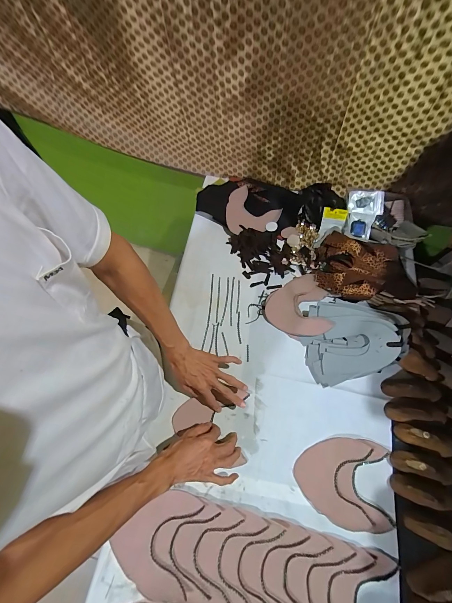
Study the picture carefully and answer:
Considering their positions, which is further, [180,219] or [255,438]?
[180,219]

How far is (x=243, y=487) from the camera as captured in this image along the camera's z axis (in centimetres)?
55.5

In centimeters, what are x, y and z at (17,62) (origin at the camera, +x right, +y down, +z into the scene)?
(-66.3, -76.2, 83.5)

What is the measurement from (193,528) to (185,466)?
157mm

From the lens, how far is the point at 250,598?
1.602ft

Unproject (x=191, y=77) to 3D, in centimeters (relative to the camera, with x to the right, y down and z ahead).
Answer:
(-9.7, -63.0, 73.7)

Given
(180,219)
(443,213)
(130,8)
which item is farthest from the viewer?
(180,219)

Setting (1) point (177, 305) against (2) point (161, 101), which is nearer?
(1) point (177, 305)

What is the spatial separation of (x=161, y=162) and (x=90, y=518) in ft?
3.488

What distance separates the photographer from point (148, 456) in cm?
50.0

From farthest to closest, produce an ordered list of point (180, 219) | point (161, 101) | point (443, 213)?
1. point (180, 219)
2. point (443, 213)
3. point (161, 101)

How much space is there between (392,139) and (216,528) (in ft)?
3.483

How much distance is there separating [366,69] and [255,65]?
10.63 inches

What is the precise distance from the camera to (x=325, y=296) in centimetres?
73.7

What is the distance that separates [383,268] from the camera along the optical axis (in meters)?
0.697

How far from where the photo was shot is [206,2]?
59.0cm

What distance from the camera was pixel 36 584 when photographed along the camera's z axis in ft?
0.953

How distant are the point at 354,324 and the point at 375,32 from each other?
649 millimetres

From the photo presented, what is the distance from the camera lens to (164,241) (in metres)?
1.522

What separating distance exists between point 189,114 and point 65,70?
406mm

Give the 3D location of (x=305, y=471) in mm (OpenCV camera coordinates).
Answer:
(175, 372, 575)

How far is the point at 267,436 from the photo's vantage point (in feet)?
1.962

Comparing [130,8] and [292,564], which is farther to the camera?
[130,8]
